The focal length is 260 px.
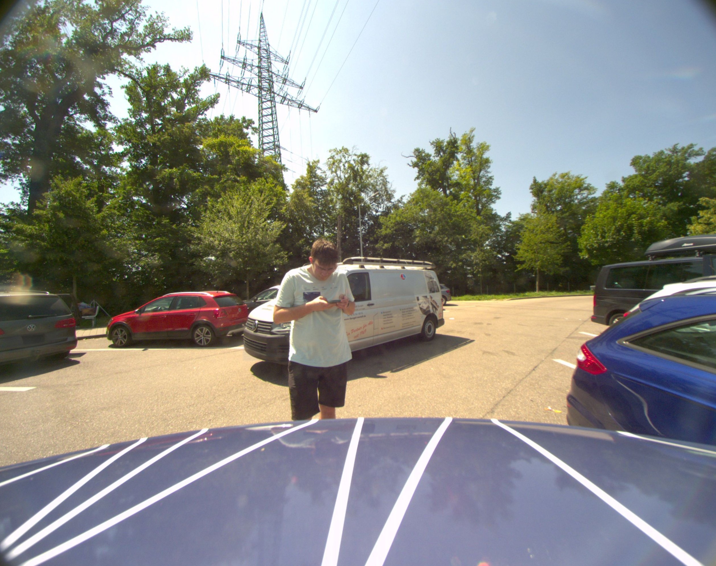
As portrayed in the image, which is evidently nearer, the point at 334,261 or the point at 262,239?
the point at 262,239

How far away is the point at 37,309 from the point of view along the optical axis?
230 inches

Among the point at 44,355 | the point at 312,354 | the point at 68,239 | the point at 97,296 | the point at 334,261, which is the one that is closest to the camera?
the point at 312,354

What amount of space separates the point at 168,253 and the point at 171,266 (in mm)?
1781

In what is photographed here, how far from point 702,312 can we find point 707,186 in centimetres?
6943

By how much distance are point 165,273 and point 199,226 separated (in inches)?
168

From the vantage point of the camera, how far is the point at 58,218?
477 inches

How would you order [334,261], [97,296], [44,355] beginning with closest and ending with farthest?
[44,355] < [97,296] < [334,261]

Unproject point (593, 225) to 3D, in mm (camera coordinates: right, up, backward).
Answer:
(23890, 5808, -26083)

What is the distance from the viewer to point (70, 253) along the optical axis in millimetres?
12069

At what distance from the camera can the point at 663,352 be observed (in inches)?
56.3

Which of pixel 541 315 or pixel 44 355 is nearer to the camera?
pixel 44 355

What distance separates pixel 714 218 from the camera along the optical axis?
44.5ft

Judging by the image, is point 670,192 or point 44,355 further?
point 670,192

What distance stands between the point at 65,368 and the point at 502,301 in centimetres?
2255

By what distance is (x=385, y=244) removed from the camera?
86.8 feet

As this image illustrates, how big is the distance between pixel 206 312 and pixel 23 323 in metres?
3.14

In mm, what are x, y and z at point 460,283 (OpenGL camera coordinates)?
(12664, -134, -31617)

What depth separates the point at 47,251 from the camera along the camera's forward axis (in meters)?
11.5

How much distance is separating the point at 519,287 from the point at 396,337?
116 feet

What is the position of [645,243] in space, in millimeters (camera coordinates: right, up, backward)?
(25544, 3540, -22742)

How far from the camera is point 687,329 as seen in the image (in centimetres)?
140

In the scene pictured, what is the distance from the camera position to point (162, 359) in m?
6.45
